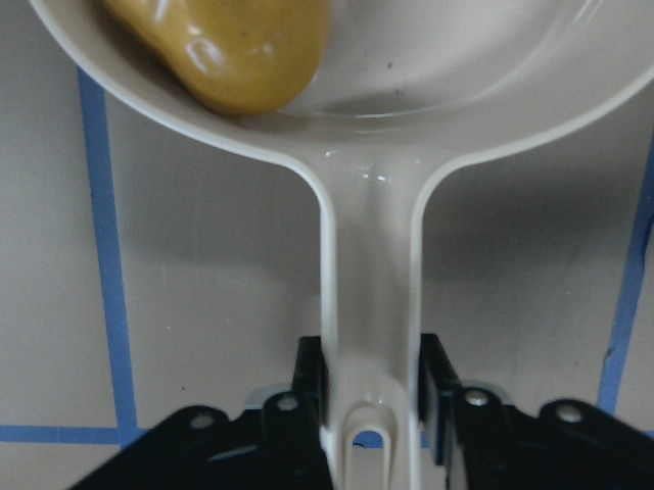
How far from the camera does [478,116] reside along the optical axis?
18.6 cm

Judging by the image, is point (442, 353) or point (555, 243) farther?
point (555, 243)

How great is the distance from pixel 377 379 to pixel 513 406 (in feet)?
0.188

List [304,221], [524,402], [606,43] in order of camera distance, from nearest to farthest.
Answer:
[606,43] → [304,221] → [524,402]

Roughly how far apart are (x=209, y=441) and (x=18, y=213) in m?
0.163

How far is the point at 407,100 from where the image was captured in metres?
0.192

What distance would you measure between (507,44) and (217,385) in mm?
197

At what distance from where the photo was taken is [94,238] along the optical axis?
0.209m

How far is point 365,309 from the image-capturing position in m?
0.156

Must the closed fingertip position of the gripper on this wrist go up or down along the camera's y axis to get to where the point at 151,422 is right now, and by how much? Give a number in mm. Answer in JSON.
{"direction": "down", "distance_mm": 49}

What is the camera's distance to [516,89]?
0.188 meters

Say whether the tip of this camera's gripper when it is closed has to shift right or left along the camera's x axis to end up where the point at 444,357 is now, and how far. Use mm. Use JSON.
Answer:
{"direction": "right", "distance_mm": 20}

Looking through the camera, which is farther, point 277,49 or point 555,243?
point 555,243

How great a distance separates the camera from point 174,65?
15.1cm

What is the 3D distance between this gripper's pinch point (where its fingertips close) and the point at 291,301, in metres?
0.069

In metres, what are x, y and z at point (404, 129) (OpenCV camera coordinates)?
(0.027, -0.045, 0.188)

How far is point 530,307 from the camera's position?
223 mm

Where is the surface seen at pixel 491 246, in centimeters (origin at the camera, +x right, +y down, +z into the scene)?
(7.0, 0.1, 21.4)

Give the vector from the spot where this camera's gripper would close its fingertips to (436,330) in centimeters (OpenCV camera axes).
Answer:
(3.6, 0.2, 6.6)

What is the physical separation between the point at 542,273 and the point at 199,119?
6.38 inches

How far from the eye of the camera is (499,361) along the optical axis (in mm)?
230

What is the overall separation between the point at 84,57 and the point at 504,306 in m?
0.192

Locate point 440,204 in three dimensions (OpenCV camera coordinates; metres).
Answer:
(0.046, -0.017, 0.209)

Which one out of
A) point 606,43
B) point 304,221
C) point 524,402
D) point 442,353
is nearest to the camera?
point 442,353

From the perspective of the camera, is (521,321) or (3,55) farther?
(521,321)

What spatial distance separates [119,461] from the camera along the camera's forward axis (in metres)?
0.089

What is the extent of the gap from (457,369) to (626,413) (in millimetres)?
92
